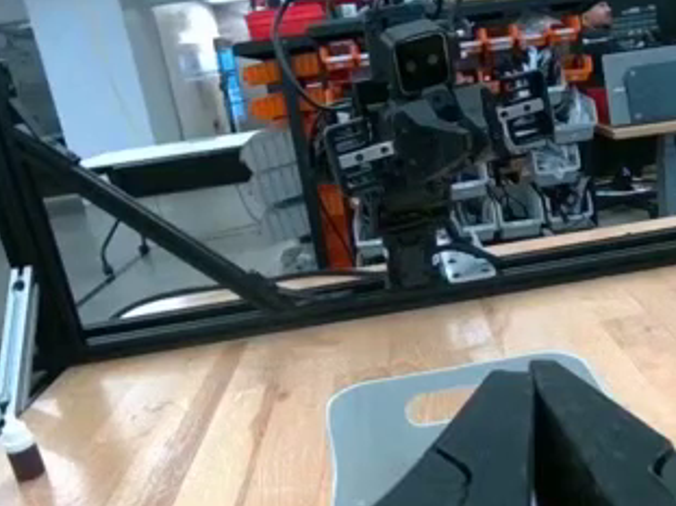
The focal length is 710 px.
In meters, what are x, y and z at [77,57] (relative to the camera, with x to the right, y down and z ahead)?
(-1.606, -1.229, 4.788)

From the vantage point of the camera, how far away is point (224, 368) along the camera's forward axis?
668 mm

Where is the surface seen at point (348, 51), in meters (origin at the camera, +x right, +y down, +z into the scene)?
(0.043, -0.649, 2.304)

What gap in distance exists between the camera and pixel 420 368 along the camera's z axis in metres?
0.58

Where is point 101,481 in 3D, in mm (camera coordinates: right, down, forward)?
(-159, 157, 514)

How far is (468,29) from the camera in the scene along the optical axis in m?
2.12

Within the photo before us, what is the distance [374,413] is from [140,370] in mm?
384

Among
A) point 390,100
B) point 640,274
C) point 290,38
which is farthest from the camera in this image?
point 290,38

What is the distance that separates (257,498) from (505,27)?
194.5cm

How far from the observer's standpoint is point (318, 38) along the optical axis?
232.7cm

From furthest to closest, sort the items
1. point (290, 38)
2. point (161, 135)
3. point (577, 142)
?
point (161, 135)
point (290, 38)
point (577, 142)

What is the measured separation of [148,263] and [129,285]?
25.8cm

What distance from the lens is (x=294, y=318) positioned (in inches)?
28.70

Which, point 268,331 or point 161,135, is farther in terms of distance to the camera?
point 161,135

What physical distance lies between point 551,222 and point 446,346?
5.685ft

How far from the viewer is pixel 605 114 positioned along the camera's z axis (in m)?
2.17

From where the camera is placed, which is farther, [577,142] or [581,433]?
[577,142]

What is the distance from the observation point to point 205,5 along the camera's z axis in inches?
185.64

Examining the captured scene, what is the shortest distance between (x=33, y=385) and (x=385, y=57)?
0.44 meters

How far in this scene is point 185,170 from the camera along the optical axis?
3.66 meters

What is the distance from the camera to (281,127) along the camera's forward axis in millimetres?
2673

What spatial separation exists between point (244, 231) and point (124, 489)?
3.22 m

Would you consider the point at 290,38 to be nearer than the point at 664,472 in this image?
No
